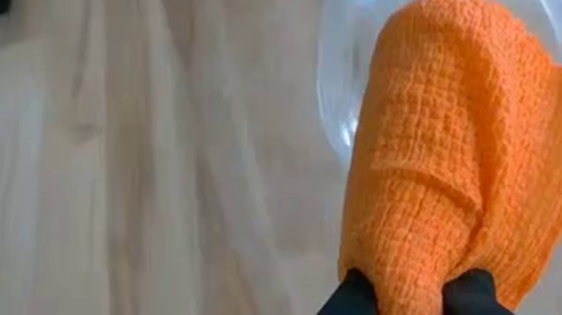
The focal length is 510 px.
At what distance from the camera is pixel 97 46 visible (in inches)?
15.81

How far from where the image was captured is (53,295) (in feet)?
0.925

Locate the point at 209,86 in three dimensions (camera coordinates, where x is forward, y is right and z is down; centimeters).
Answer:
(34.4, -4.4, -4.5)

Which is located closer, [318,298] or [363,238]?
[363,238]

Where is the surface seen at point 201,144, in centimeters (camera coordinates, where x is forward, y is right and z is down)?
(31.5, -4.5, -0.7)

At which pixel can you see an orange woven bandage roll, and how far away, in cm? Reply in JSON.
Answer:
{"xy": [469, 154], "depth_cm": 9.2}

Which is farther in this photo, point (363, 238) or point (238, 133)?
point (238, 133)

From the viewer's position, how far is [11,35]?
0.439 meters

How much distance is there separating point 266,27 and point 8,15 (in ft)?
0.749

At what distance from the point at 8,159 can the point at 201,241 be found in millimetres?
159

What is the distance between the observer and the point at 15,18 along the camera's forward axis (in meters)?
0.454

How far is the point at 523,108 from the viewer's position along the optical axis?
0.097 meters

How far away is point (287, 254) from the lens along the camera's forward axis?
256 millimetres

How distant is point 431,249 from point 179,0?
36.1 cm

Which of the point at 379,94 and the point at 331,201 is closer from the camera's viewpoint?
the point at 379,94

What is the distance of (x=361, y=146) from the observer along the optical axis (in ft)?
0.340

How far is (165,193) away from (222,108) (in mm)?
64

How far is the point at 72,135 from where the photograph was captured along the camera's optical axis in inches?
13.86
